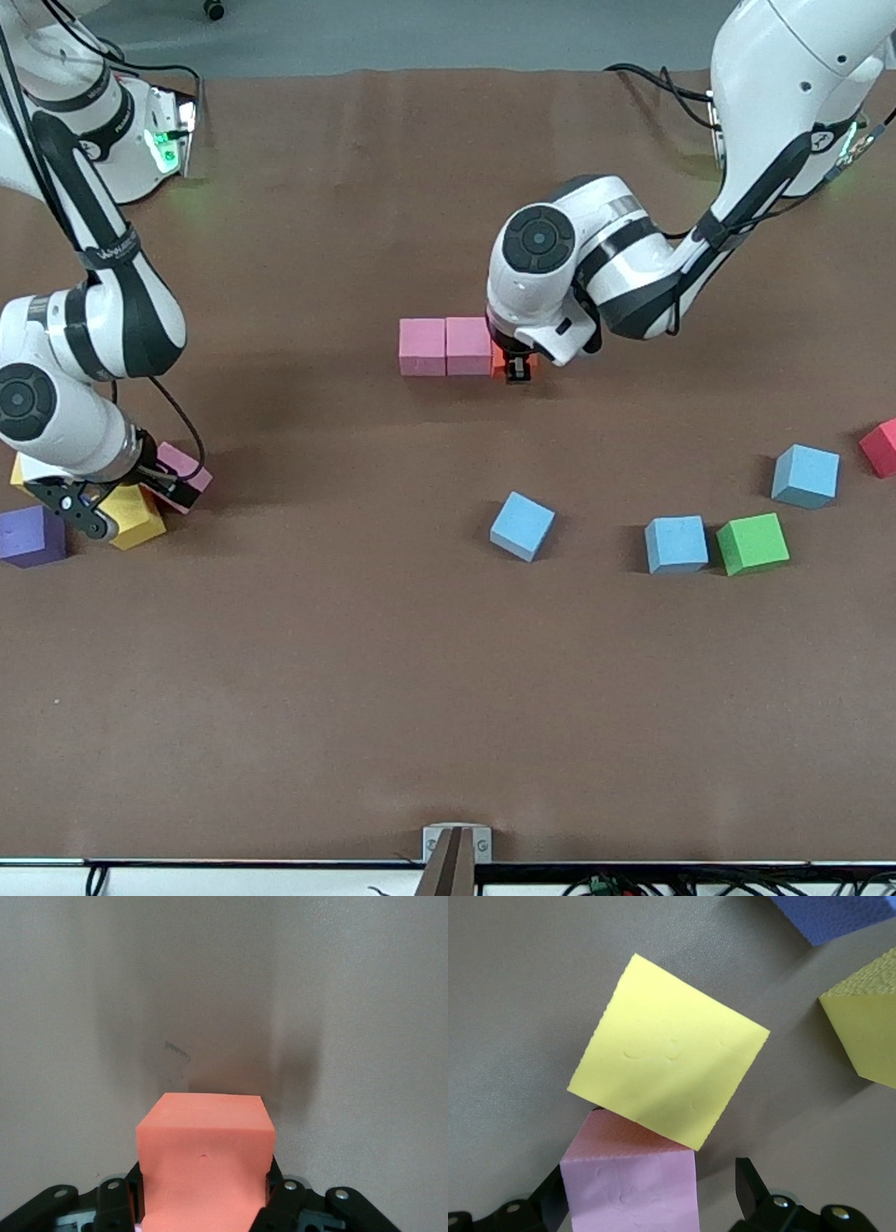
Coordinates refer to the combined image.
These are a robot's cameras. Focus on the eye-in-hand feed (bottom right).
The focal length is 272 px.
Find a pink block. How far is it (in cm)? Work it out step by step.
Position in the image: (632, 1193)
Edges: (560, 1170), (695, 1170)
Apparent size = 695 - 560 = 135 px
Physical size ≈ 5.7 cm
Distance from the camera = focal length · physical size / apparent size = 272 · 5.7 / 135 = 11.5 cm
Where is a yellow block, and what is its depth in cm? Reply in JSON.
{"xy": [669, 1079], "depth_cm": 10.8}
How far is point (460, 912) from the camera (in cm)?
14.3
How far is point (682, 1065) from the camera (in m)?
0.107
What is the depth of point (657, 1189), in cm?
11.7
